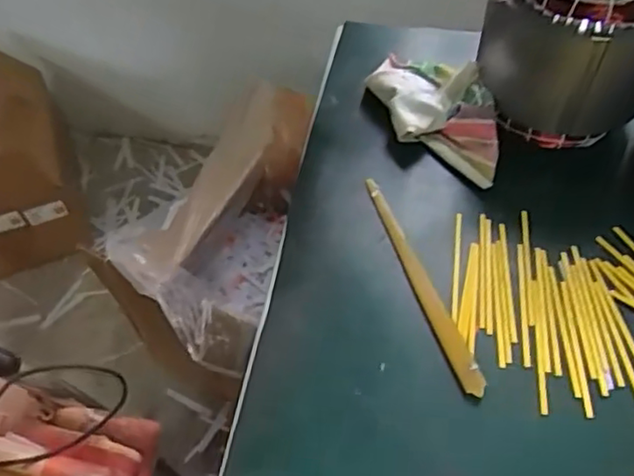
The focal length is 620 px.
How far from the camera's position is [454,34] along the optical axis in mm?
660

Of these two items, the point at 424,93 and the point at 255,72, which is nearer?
the point at 424,93

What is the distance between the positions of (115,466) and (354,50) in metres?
0.51

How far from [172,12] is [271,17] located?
0.733 ft

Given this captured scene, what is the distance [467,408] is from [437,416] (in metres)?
0.02

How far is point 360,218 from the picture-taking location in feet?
1.79

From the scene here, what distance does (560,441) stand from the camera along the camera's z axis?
427mm

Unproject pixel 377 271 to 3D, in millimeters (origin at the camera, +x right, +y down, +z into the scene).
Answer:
(50, 28, 510)

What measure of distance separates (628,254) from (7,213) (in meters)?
1.14

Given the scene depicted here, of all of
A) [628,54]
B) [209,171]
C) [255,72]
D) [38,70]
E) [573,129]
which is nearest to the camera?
[628,54]

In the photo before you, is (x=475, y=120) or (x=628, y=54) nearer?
(x=628, y=54)

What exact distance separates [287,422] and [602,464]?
0.703 feet

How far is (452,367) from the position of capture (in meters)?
0.46

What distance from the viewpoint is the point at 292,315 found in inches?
19.38

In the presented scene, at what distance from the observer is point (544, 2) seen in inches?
18.67

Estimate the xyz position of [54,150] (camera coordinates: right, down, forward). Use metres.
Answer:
(-0.635, -0.213, 1.508)

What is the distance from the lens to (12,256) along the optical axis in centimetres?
139.4

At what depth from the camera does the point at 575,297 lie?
0.49 m

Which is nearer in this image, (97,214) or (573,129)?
(573,129)

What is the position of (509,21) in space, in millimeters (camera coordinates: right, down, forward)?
(164, -185, 532)

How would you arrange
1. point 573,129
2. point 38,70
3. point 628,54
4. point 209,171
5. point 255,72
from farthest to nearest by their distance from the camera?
point 38,70, point 255,72, point 209,171, point 573,129, point 628,54

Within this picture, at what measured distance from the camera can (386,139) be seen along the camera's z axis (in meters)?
0.60

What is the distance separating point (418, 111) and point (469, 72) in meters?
0.07
